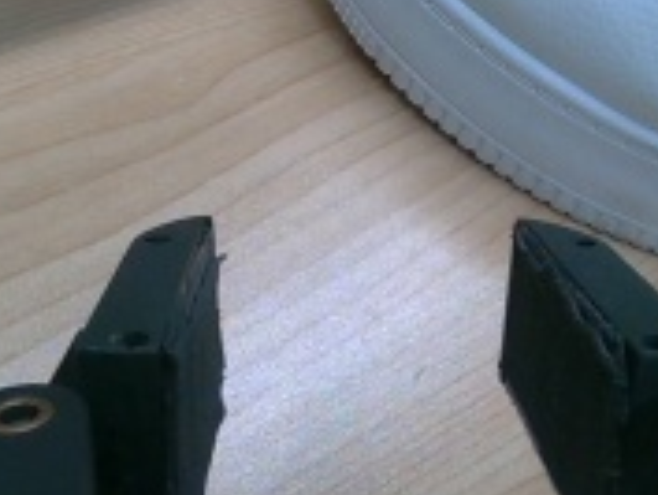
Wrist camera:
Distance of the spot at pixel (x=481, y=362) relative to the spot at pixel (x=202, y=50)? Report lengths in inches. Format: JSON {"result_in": 3.9}
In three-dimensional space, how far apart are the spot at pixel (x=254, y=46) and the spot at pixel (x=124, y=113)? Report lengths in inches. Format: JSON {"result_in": 1.5}
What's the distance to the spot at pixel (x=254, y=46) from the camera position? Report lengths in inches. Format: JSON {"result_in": 7.9}
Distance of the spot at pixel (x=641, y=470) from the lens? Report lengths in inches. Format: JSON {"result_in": 3.1}
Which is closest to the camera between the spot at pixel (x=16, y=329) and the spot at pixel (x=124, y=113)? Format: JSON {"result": "spot at pixel (x=16, y=329)"}
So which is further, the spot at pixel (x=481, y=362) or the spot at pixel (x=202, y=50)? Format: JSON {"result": "spot at pixel (x=202, y=50)"}
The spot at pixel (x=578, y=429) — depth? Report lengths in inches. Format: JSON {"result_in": 3.5}
